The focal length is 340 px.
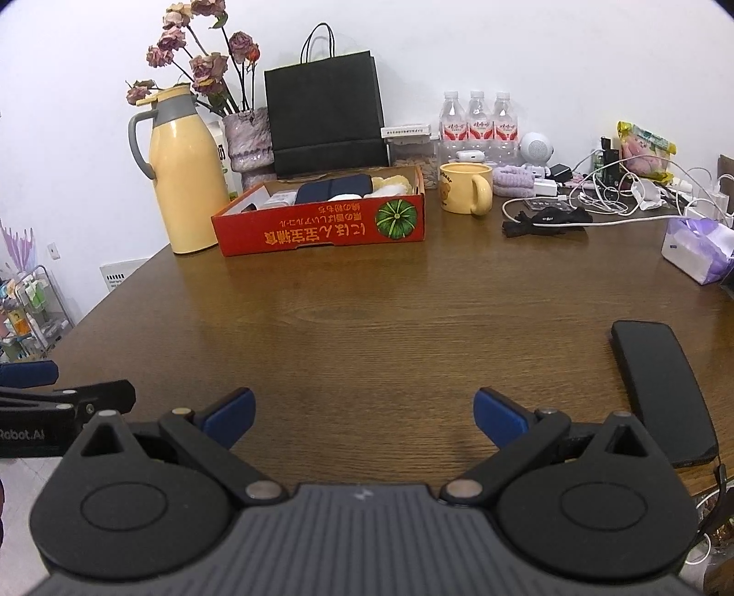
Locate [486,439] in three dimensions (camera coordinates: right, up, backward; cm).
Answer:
(8.0, -8.9, -20.6)

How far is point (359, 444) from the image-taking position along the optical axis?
217mm

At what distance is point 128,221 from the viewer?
1.000m

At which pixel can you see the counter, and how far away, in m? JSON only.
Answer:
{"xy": [367, 312], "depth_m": 0.347}

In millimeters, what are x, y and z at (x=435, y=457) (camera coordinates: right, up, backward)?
(44, -97, -201)

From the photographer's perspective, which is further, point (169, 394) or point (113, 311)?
point (113, 311)

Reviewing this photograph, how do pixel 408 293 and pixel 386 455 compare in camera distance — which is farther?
pixel 408 293

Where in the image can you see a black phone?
(661, 390)

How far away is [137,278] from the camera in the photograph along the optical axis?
0.520m

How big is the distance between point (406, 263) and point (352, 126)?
409mm

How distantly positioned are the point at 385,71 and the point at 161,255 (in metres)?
0.647

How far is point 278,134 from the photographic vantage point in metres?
0.688

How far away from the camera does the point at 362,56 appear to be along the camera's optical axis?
56.5 cm

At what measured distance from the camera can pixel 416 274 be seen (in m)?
0.400

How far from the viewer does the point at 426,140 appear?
647mm

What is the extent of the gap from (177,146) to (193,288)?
25.9 centimetres

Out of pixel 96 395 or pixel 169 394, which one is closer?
pixel 96 395

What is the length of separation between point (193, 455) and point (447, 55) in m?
0.857

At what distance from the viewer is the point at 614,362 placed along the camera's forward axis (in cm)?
23.8
